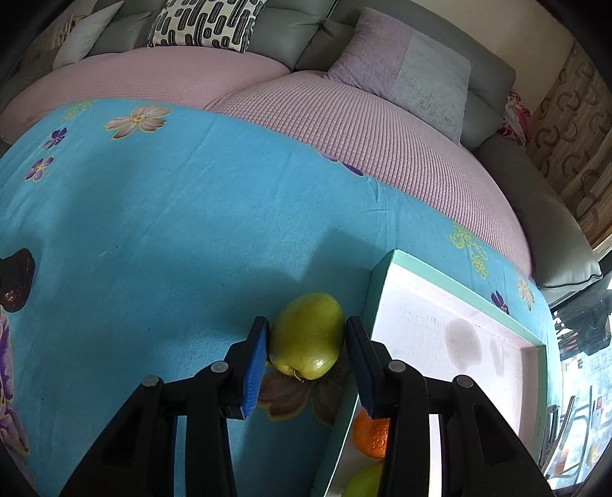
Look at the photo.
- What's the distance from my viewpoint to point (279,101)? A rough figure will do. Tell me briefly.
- Point (279,101) is at a depth of 298 millimeters.
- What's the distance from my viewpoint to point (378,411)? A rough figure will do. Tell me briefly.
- Point (378,411) is at a depth of 62 millimeters.
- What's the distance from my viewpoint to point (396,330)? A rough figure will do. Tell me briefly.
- Point (396,330) is at a depth of 152 millimeters.
